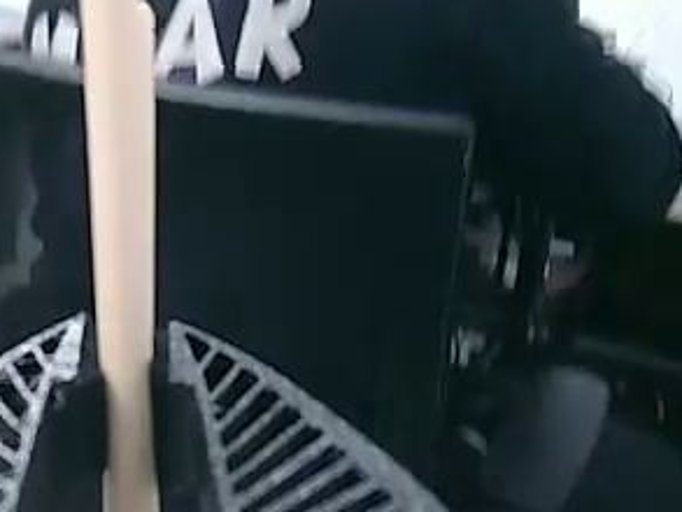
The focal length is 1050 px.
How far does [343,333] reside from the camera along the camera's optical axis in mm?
675

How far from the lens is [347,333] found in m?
0.673

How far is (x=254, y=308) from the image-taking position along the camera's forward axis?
0.679m

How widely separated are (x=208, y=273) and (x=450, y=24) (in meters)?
0.231

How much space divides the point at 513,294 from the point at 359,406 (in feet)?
1.913

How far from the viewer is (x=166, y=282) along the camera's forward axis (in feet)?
2.280

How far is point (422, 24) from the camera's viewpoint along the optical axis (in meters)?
0.698

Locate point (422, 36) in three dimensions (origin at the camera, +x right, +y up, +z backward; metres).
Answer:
(0.055, 0.147, -0.701)

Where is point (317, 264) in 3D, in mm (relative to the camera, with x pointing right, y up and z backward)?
(-14, -5, -652)

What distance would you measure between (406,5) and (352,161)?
14.6 cm

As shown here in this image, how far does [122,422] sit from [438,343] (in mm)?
532

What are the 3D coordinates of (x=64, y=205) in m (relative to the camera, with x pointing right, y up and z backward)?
(-0.191, 0.034, -0.710)

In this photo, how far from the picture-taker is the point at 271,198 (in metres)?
0.638

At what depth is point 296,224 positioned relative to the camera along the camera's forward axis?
25.30 inches

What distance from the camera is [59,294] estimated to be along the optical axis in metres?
0.752

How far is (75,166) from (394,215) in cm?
22.2

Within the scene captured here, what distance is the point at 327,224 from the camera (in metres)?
0.636
